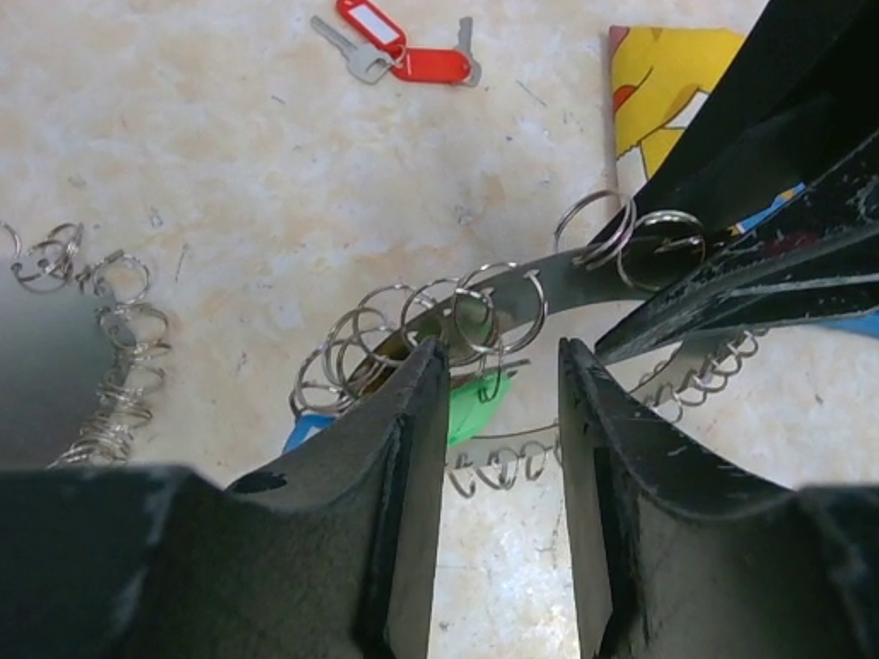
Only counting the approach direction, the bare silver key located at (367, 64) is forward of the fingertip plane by 25.5 centimeters.
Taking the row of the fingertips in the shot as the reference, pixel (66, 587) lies below it.
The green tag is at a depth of 17.6 centimeters.
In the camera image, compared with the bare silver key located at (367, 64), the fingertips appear lower.
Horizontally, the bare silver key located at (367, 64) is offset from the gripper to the left.
